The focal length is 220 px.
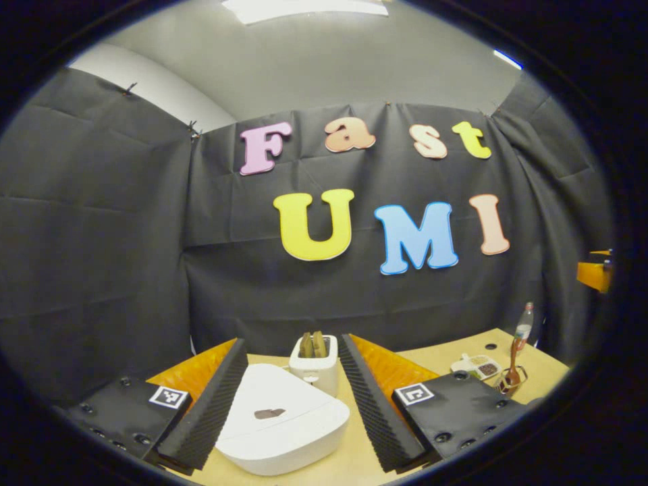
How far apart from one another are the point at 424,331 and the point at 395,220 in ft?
1.86

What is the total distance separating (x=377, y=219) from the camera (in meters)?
0.91

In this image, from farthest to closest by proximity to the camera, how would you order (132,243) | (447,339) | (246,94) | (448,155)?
1. (246,94)
2. (448,155)
3. (447,339)
4. (132,243)

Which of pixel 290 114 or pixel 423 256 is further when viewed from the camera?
pixel 290 114

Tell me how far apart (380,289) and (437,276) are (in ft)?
0.86

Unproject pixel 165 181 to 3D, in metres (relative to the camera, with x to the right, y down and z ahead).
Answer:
(-0.845, -0.391, 0.898)

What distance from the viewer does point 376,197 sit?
0.92 meters

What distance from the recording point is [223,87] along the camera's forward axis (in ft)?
5.96

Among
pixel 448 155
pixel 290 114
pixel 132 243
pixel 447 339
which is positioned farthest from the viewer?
pixel 290 114

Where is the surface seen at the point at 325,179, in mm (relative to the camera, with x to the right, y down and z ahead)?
(15, -333, 967)

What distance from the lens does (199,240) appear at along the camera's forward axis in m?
0.98

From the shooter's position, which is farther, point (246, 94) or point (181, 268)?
point (246, 94)

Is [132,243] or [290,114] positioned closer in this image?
[132,243]

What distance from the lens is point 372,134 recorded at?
973mm

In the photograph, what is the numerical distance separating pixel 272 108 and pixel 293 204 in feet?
8.21

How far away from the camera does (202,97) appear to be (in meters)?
1.84

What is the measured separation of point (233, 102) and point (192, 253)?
2650mm

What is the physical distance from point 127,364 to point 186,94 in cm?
290.1

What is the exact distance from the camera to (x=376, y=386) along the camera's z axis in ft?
0.27

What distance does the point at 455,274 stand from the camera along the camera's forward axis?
81.3cm

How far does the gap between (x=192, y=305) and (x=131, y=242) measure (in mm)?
487

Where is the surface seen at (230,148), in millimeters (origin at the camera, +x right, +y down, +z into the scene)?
(-532, -645, 1080)

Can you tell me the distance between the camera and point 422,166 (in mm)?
910
